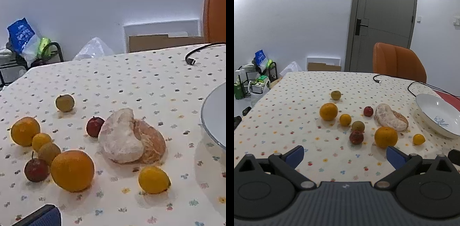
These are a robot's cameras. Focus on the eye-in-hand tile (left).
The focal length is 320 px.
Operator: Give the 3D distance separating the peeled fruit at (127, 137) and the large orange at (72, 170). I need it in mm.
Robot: 72
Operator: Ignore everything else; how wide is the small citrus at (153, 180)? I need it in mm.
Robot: 27
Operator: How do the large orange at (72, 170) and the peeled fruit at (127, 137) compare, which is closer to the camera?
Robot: large orange
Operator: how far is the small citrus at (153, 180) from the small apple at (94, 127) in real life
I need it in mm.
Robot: 136
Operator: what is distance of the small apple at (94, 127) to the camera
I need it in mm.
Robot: 375
